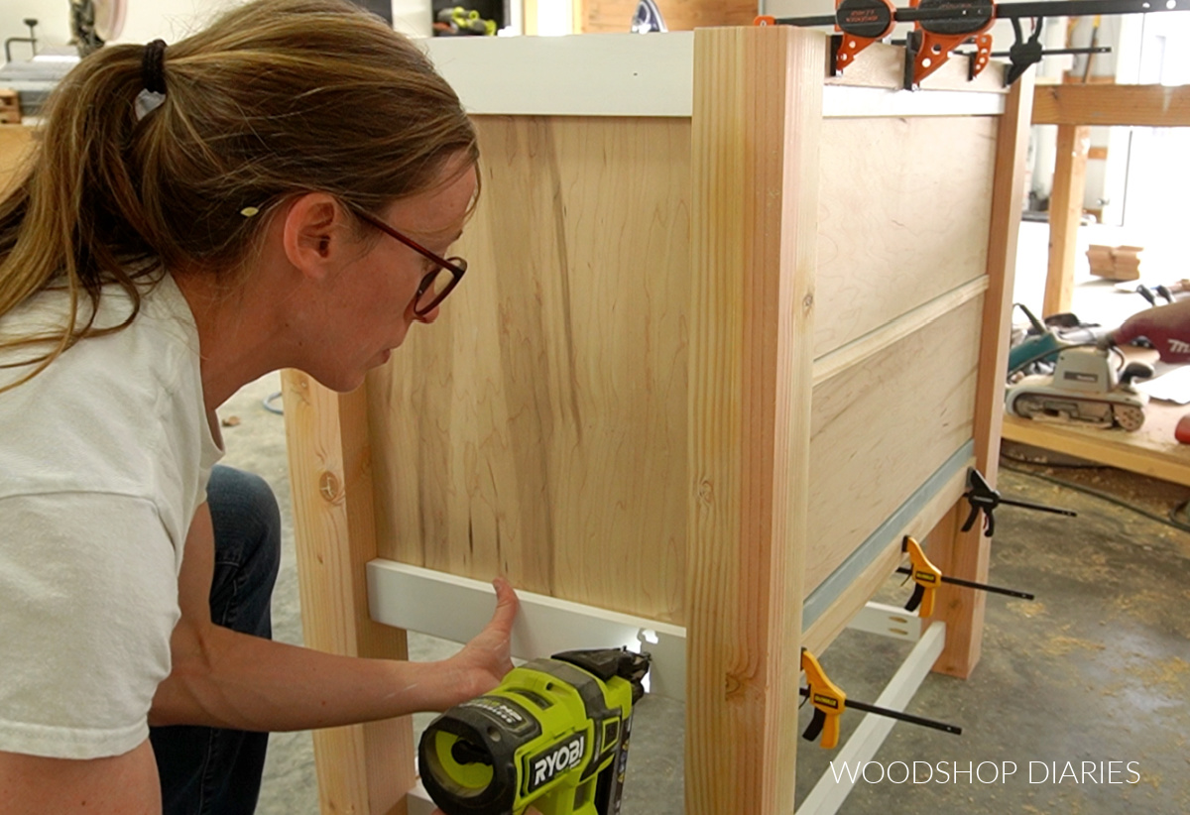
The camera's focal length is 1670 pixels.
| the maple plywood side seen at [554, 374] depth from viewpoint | 1.92m |
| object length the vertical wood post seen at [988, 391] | 0.96m |
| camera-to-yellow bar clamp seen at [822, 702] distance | 2.01m |
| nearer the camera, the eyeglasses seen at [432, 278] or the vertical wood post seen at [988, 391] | The eyeglasses |
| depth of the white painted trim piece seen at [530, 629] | 2.02m |
